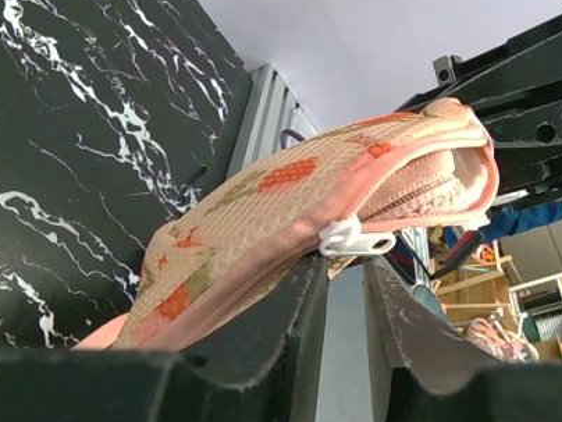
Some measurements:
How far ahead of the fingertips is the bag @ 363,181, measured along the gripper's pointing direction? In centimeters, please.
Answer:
Around 1.2 cm to go.
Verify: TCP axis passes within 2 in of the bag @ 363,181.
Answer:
Yes.
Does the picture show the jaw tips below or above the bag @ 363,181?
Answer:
The jaw tips appear below the bag @ 363,181 in the picture.
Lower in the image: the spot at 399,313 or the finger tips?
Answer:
The spot at 399,313 is lower in the image.
